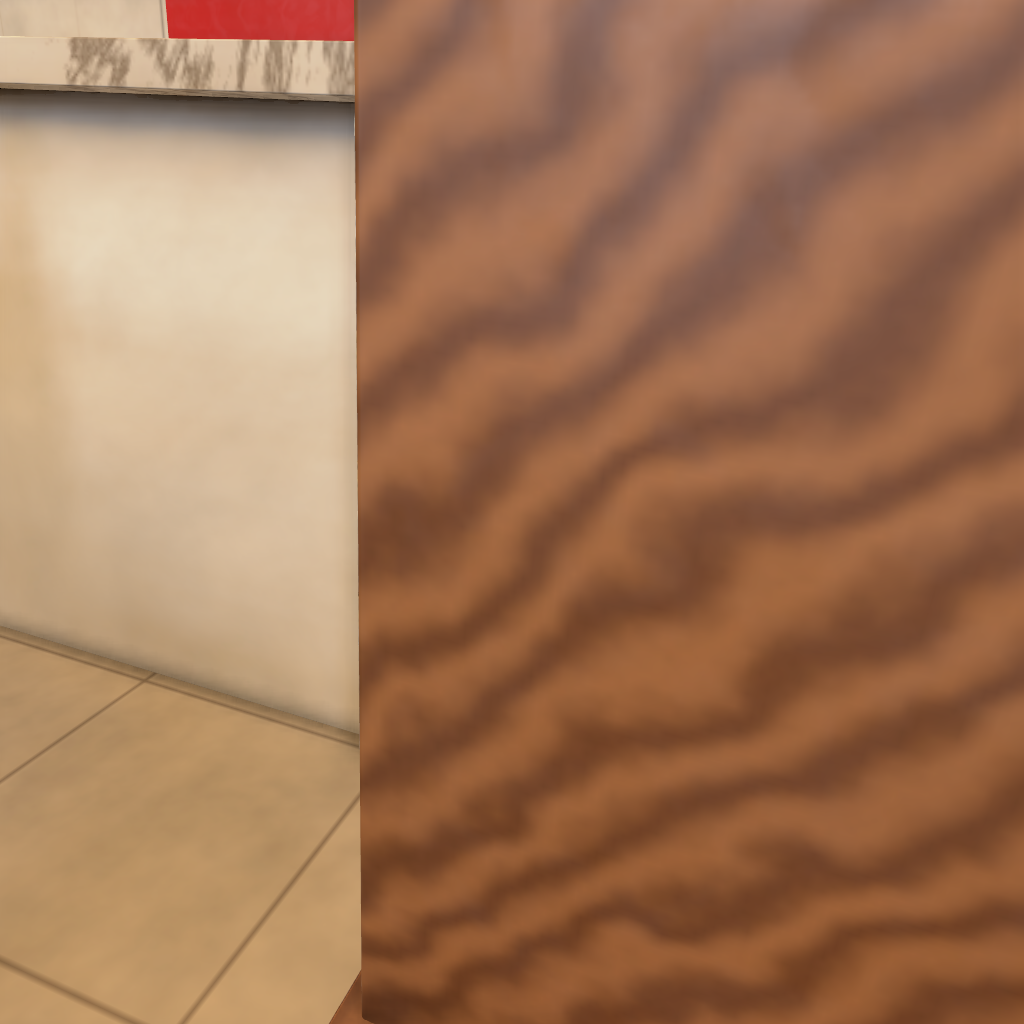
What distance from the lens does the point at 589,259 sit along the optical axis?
171 millimetres

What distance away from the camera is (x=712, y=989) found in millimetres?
230

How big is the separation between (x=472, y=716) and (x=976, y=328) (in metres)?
0.157

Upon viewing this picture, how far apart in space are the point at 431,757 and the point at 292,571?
93.8 centimetres

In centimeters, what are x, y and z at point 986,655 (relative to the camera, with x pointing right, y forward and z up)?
(10.4, 17.1, -3.1)

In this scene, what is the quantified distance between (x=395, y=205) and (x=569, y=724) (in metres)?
0.140

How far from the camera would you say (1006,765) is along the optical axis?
0.178 m

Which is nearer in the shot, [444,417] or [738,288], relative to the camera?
[738,288]

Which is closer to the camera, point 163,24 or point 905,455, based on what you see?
point 905,455

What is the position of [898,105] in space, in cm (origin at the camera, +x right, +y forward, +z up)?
(7.1, 14.3, 7.5)

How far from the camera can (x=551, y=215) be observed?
0.561 feet

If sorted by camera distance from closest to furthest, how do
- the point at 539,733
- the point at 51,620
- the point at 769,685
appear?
the point at 769,685, the point at 539,733, the point at 51,620

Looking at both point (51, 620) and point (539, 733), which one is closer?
point (539, 733)

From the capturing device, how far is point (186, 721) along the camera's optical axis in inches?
47.02

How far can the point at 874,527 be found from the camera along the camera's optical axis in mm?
170

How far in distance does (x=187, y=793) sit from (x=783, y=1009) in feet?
3.309

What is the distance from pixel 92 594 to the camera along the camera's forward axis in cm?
129.0

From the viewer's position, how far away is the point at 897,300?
0.154 m

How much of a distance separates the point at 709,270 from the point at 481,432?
0.065m

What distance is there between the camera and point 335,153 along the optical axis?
896 millimetres

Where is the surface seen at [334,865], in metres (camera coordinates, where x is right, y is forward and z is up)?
(-0.218, 0.962, -0.434)

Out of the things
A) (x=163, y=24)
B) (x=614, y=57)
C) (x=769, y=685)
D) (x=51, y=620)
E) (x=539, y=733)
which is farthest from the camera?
(x=163, y=24)

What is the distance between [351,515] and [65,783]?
53.0 centimetres
